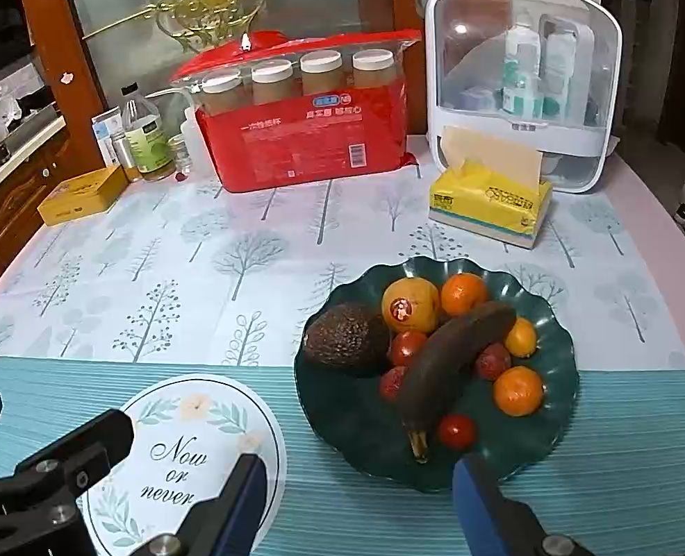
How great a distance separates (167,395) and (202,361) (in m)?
0.05

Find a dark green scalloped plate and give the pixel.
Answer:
[358, 437]

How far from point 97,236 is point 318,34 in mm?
508

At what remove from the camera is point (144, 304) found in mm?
477

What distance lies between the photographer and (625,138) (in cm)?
238.0

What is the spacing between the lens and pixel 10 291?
570mm

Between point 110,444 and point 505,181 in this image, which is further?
point 505,181

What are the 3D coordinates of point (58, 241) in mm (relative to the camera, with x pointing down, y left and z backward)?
(-90, 520, -655)

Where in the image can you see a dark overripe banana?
(444,364)

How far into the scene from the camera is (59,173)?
1.53 m

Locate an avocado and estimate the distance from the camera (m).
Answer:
[348,335], 0.323 m

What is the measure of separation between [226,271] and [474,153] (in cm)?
32.8

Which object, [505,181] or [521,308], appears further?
[505,181]

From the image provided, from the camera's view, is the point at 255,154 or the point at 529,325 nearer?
the point at 529,325

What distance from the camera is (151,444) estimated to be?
33.3 cm

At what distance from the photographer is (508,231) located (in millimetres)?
460

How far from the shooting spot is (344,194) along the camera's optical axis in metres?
0.59

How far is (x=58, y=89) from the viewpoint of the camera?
695mm

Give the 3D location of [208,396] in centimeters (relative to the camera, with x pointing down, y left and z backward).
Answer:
(10.6, 12.5, -36.6)

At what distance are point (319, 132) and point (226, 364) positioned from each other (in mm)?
340

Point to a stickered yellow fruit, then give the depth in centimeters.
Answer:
(410, 305), 35.1 centimeters
